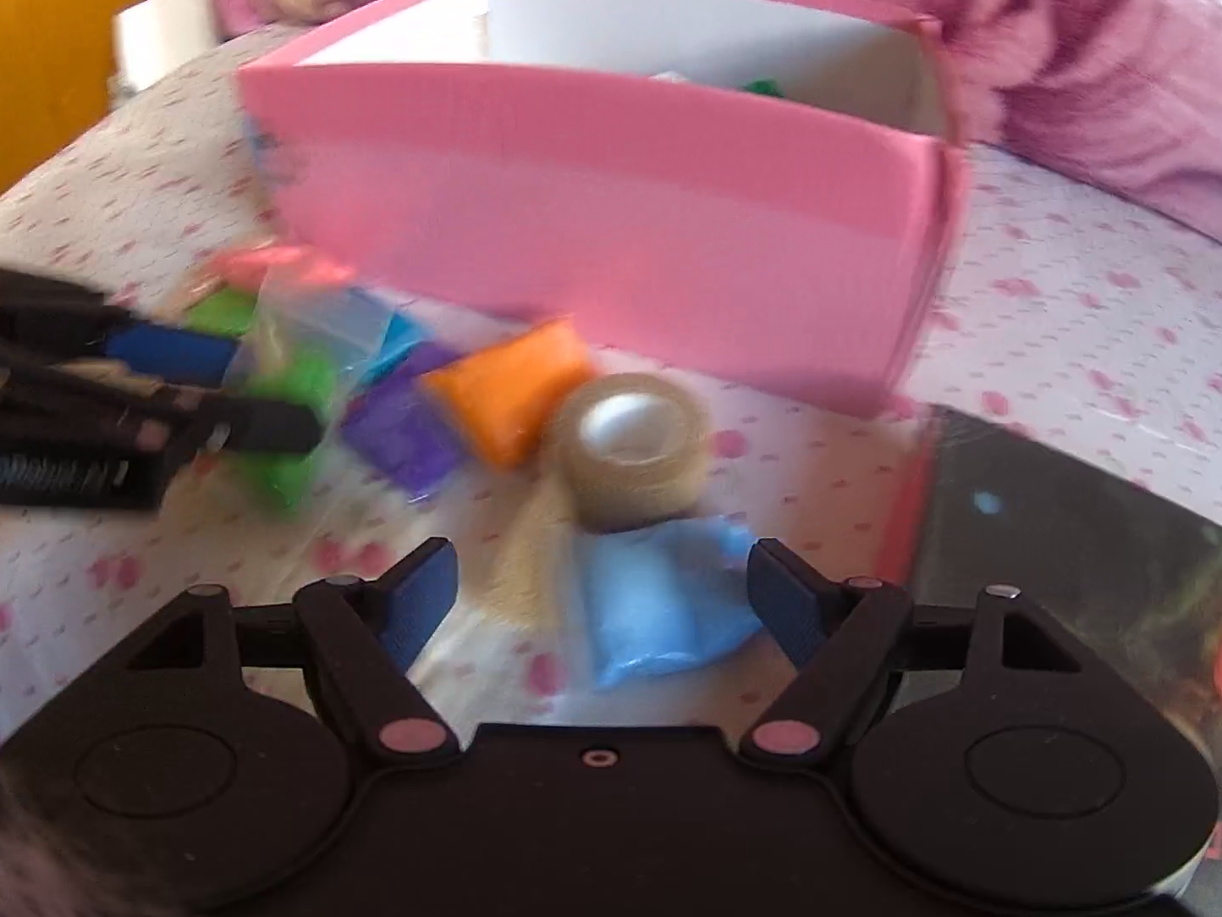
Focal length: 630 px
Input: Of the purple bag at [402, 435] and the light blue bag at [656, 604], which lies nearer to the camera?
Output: light blue bag
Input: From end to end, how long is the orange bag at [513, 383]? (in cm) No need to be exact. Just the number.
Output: 5
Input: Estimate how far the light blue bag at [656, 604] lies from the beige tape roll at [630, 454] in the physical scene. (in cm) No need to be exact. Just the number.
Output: 5
